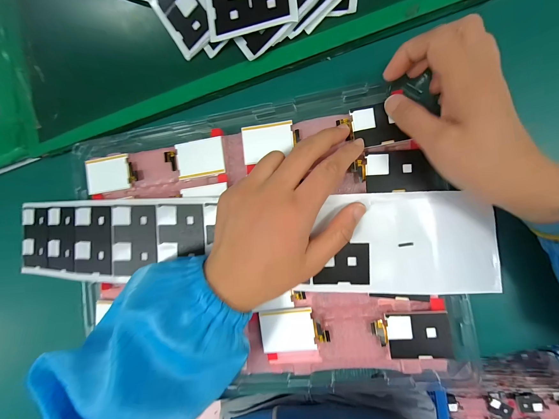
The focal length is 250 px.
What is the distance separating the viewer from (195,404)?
0.608 ft

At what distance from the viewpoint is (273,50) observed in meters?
0.233

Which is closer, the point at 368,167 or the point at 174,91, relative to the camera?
the point at 368,167

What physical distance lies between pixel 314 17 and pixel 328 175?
152mm

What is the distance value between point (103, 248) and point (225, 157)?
154mm

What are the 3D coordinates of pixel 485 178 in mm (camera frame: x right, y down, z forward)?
(137, -20, 168)

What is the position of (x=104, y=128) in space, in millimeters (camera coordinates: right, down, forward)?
(-184, -85, 267)

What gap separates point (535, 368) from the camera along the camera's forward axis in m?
0.645

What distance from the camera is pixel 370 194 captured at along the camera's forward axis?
207 millimetres

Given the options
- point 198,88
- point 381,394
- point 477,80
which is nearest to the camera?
point 477,80

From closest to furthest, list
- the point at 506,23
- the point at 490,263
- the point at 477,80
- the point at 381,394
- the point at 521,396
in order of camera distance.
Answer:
the point at 477,80 < the point at 490,263 < the point at 381,394 < the point at 506,23 < the point at 521,396

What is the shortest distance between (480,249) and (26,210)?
463 mm

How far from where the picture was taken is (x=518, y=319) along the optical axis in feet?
0.692

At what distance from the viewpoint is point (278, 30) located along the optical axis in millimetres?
225

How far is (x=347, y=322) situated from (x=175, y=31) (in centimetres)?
31.8

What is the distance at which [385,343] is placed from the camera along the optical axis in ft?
0.677

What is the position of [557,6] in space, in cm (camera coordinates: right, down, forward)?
(48.5, -35.4, 44.3)

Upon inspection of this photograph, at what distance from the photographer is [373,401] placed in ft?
1.264

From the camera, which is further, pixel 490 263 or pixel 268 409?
pixel 268 409

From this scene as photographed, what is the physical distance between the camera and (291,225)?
0.176 metres

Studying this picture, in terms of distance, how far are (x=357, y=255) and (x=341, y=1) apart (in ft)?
0.721

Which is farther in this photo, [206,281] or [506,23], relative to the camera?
[506,23]

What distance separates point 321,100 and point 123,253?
0.793 ft
